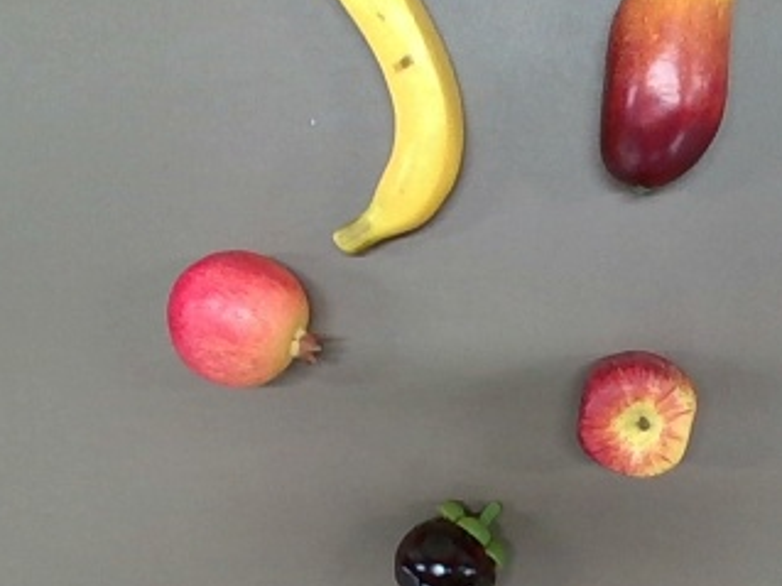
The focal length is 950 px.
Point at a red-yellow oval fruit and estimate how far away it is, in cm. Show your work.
Location: (668, 55)
Edge pixels: (605, 65), (728, 75)
Size in the image = sqrt((728 - 605)**2 + (75 - 65)**2) = 123 px
Real size ~ 6.2 cm
Depth = focal length * real size / size in the image = 950 * 6.2 / 123 = 47.9 cm
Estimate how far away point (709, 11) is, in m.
0.470
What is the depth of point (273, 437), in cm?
59.7
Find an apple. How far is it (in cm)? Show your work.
Location: (641, 398)
Edge pixels: (621, 471), (651, 352)
Size in the image = sqrt((651 - 621)**2 + (471 - 352)**2) = 123 px
Real size ~ 6.8 cm
Depth = focal length * real size / size in the image = 950 * 6.8 / 123 = 52.5 cm
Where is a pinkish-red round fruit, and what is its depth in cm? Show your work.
Location: (236, 305)
Edge pixels: (210, 257), (269, 381)
Size in the image = sqrt((269 - 210)**2 + (381 - 257)**2) = 137 px
Real size ~ 7.5 cm
Depth = focal length * real size / size in the image = 950 * 7.5 / 137 = 52.0 cm
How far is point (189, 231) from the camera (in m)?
0.568
